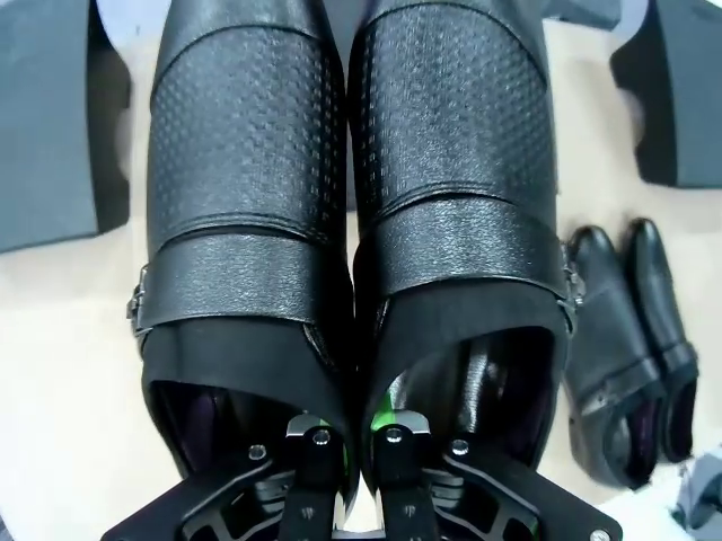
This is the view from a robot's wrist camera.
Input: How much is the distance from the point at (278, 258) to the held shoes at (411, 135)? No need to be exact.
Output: around 5 cm
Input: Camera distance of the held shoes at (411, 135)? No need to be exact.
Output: around 11 cm
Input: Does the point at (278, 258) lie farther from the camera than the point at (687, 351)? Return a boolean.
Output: false
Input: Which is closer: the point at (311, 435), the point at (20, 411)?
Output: the point at (311, 435)
